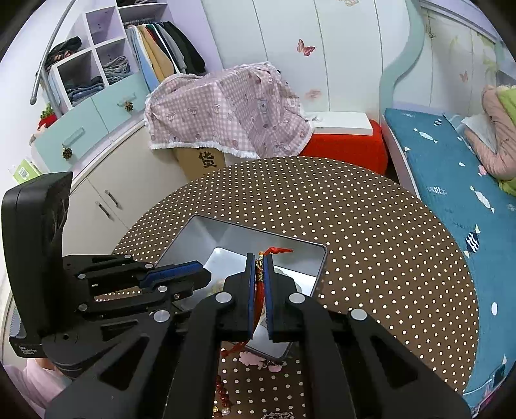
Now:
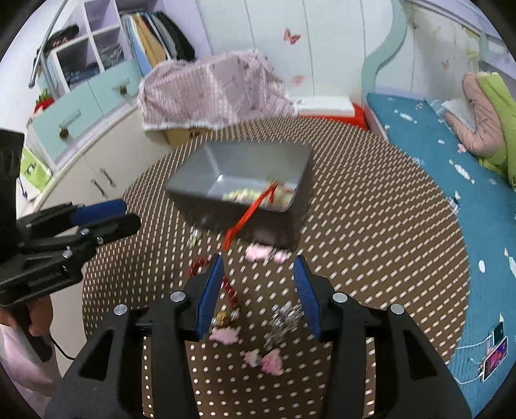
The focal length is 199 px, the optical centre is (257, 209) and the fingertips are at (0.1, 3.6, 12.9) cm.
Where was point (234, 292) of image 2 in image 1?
[225, 390]
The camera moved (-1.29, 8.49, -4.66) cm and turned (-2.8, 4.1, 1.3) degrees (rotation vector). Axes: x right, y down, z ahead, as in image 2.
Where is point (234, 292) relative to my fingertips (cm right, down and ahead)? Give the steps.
Same point in image 1: (225, 390)
Lens distortion: too large to triangulate
Depth ≈ 17.8 cm
Right of the camera ≈ -2.3 cm
Down from the camera ≈ 7.9 cm
From the fingertips = (right, down, depth) − fingertips = (-2.3, 7.9, 17.8) − (0.1, 3.6, 12.9) = (-2.4, 4.3, 4.9) cm
Between the fingers? no
